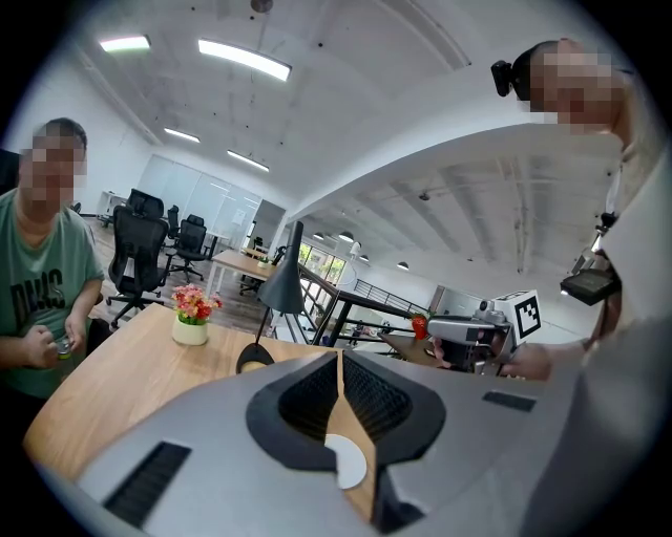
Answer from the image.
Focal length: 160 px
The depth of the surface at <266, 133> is 311.9 centimeters.
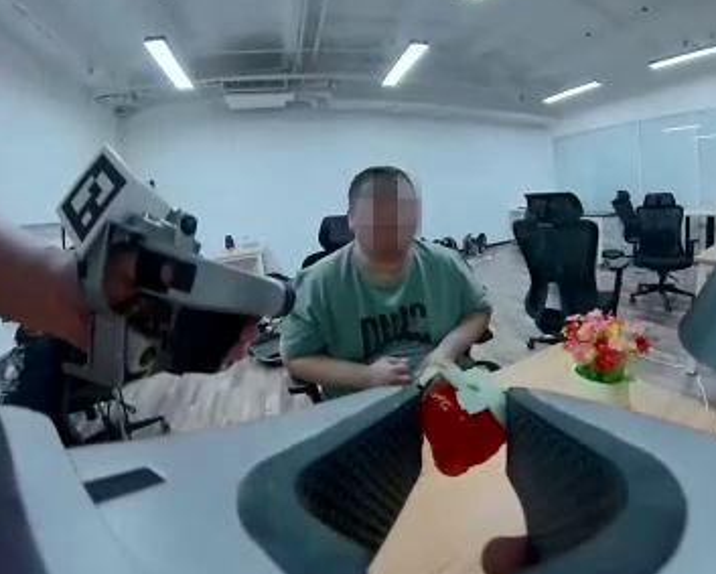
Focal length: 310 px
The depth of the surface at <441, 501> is 40.8 centimeters.
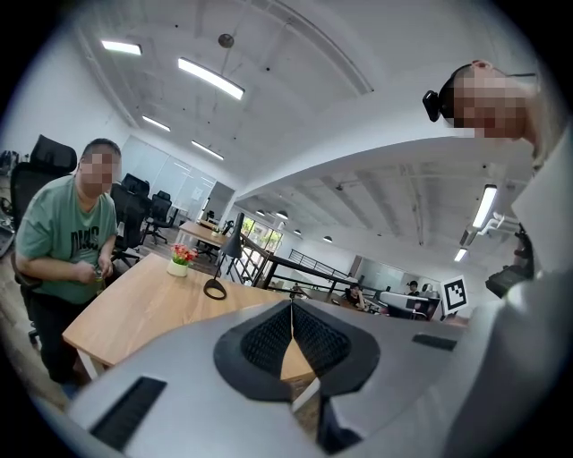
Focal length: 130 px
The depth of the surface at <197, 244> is 352.0 centimeters.
